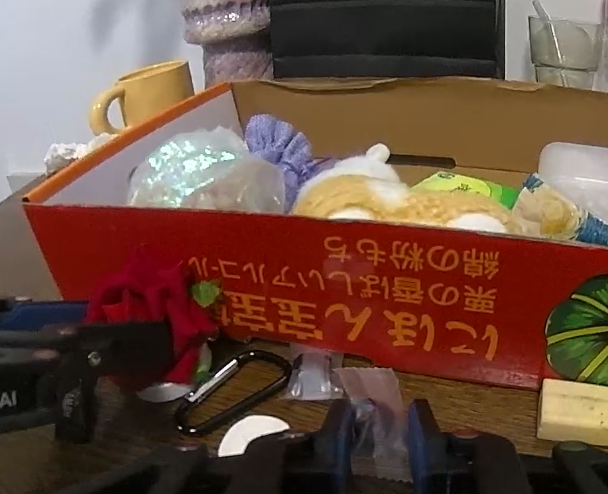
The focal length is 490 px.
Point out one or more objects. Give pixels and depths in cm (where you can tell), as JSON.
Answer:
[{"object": "clear plastic wrapper", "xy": [374, 401]}, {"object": "white disc", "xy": [253, 433]}, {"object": "black carabiner", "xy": [235, 389], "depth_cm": 20.0}, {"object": "glass", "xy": [564, 46]}, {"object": "cream eraser block", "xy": [580, 410], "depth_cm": 14.7}]

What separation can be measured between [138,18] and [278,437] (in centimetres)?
84.8

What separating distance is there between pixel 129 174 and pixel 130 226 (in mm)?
122

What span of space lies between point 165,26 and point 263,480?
818mm

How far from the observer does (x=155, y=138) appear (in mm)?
335

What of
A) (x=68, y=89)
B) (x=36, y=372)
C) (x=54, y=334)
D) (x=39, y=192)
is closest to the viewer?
(x=36, y=372)

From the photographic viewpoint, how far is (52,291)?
29.8cm

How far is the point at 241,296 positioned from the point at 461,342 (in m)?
0.091

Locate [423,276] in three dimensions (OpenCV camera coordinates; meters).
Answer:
(0.040, 0.010, 0.162)

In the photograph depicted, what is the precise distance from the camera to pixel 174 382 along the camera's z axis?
19.2cm

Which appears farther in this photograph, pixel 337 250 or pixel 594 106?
pixel 594 106

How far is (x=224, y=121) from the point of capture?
407mm

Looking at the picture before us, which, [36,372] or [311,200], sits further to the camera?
[311,200]

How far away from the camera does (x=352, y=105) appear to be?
380mm

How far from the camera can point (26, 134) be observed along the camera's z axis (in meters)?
1.067

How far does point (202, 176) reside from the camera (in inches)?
7.87

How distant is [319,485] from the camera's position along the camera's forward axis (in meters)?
0.086

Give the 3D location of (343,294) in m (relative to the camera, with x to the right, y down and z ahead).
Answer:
(0.014, 0.017, 0.181)
